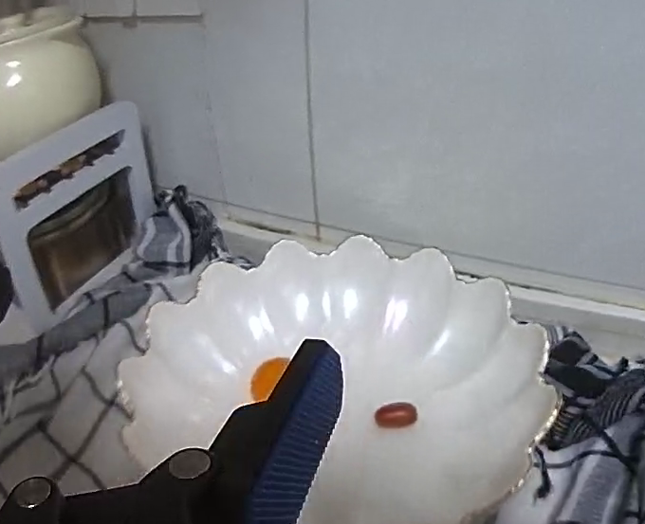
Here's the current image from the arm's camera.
Operator: Find the distance between pixel (230, 16) and the camera. Give it in mm. Reply in plain English.
Robot: Estimated at 460 millimeters.
Operator: Which is the closer of the two, pixel (304, 147) or pixel (548, 217)? Reply in plain English.
Robot: Pixel (548, 217) is closer.
Operator: what depth is pixel (627, 193) at
Give it in mm. Reply in plain English.
Robot: Roughly 370 millimeters from the viewpoint.
Operator: Find out if pixel (518, 446) is farther than 100 millimeters from the camera
(yes/no)
Robot: Yes
Operator: Estimate depth: pixel (1, 129). Give it in mm. Reply in plain English.
Robot: Pixel (1, 129) sits about 455 millimeters away.
